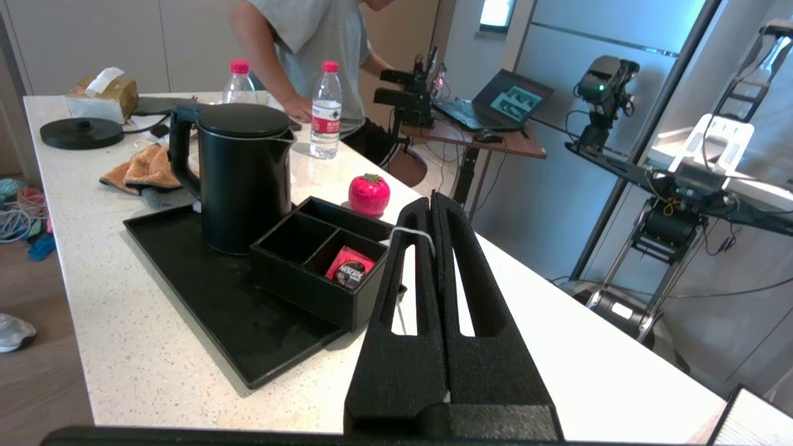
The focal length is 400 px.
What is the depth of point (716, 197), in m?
1.029
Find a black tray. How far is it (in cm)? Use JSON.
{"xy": [265, 333], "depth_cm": 46.8}
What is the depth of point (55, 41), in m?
1.674
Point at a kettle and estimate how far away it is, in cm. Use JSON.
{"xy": [246, 137], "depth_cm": 49.7}
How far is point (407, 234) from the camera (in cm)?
10.9
